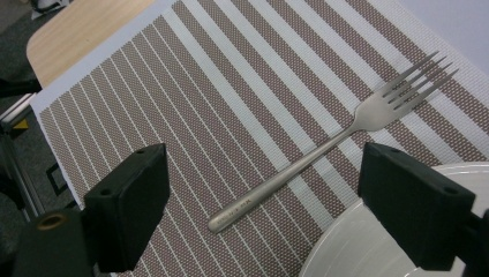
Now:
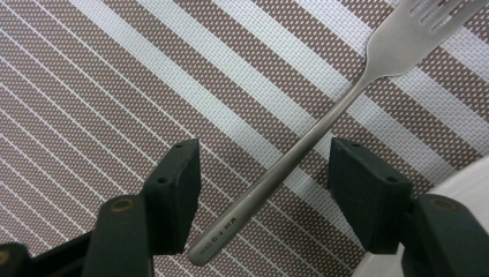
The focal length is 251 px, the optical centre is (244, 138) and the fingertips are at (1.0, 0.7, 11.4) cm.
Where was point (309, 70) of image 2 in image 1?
[319, 117]
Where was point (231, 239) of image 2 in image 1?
[241, 218]
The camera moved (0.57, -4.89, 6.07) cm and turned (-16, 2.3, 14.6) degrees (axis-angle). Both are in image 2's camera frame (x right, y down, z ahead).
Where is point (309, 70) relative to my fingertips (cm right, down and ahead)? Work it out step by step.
Same point in image 1: (319, 117)
Lens distortion: small
Without the rotation = (319, 117) rotated by (16, -2.3, -14.6) degrees = (296, 25)
Parallax in y = 25 − 70 = -45 px
Pixels from centre = 25 − 138 = -113 px
Depth = (focal length × move down − pixels from centre × move ahead) / parallax = (251 × (-4.89) − (-113) × 6.07) / (-45) = (-1227.39 − (-685.91)) / (-45) = -541.48 / (-45) = 12.0 cm
Right of the camera = (x − centre x) × depth / focal length = (309 − 244) × 12.0 / 251 = 3.1 cm
Down from the camera = (y − centre y) × depth / focal length = (70 − 138) × 12.0 / 251 = -3.3 cm
Offset = (right, down, depth) − fingertips = (3.1, -3.3, 12.0) − (1.0, 0.7, 11.4) = (2.1, -4.0, 0.6) cm
Between the fingers? no
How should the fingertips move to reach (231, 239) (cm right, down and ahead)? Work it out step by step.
Same point in image 1: (241, 218)
Lens distortion: small
Without the rotation = (241, 218) rotated by (16, -2.3, -14.6) degrees = (242, 146)
Parallax in y = 146 − 239 = -93 px
Pixels from centre = 146 − 138 = 8 px
Depth = (focal length × move down − pixels from centre × move ahead) / parallax = (251 × (-4.89) − 8 × 6.07) / (-93) = (-1227.39 − 48.56) / (-93) = -1275.95 / (-93) = 13.7 cm
Right of the camera = (x − centre x) × depth / focal length = (231 − 244) × 13.7 / 251 = -0.7 cm
Down from the camera = (y − centre y) × depth / focal length = (239 − 138) × 13.7 / 251 = 5.5 cm
Offset = (right, down, depth) − fingertips = (-0.7, 5.5, 13.7) − (1.0, 0.7, 11.4) = (-1.7, 4.8, 2.3) cm
Between the fingers? no
